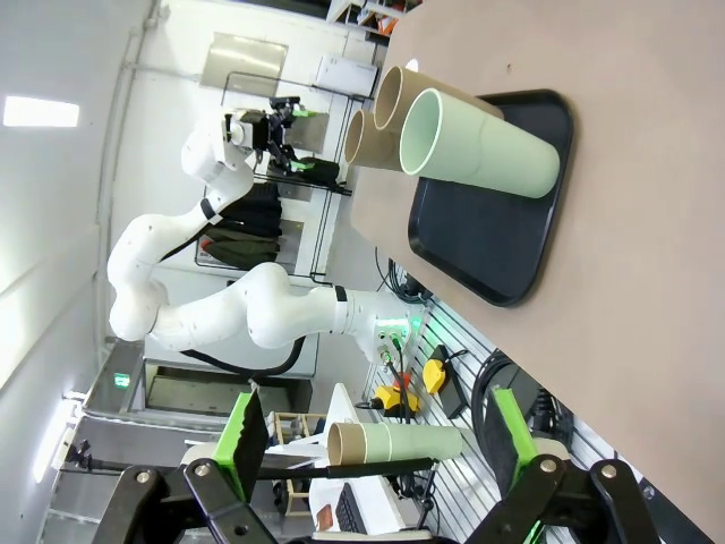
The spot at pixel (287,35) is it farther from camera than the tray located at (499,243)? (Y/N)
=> Y.
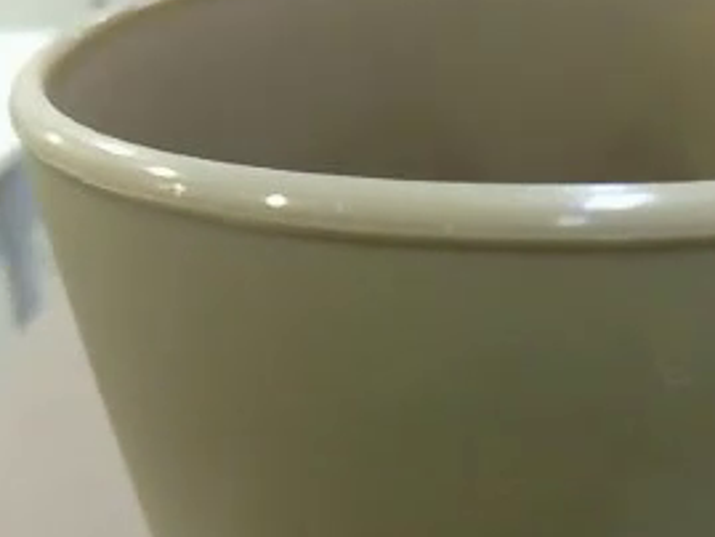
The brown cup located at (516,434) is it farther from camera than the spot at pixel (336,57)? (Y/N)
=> N.
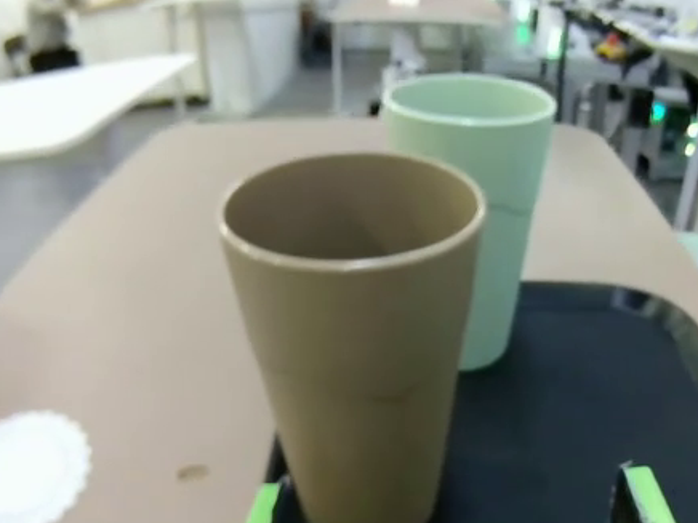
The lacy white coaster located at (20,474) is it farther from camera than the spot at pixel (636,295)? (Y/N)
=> N.
